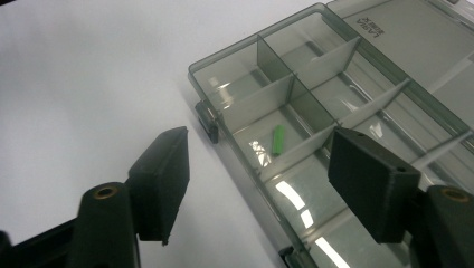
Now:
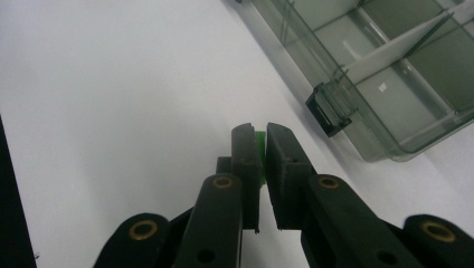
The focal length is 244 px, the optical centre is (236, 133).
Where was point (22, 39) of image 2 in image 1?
[12, 175]
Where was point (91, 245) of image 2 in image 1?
out of view
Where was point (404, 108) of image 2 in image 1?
[371, 252]
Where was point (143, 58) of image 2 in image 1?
hidden
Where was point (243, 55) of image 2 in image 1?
[220, 194]
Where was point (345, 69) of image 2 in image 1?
[308, 246]
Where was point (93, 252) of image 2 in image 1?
out of view
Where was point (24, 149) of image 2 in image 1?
out of view
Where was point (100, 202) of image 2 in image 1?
out of view
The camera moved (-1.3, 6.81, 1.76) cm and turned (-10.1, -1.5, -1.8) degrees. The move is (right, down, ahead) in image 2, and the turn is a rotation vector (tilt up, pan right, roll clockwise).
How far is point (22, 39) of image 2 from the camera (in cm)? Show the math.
In image 1: (12, 175)
Lens distortion: small
Corrected for the turn = (12, 175) rotated by (10.1, 1.5, 1.8) degrees = (26, 124)
Disparity in y = 124 - 39 = 85 px
Pixels from centre = 124 - 133 = -9 px
Depth = (focal length * move down - pixels from centre * move ahead) / disparity = (244 * 6.81 - (-9) * 1.76) / 85 = (1661.64 - (-15.84)) / 85 = 1677.48 / 85 = 19.7 cm
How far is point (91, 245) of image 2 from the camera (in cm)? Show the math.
In image 1: out of view, so can't triangulate
Estimated depth ~ 14.9 cm
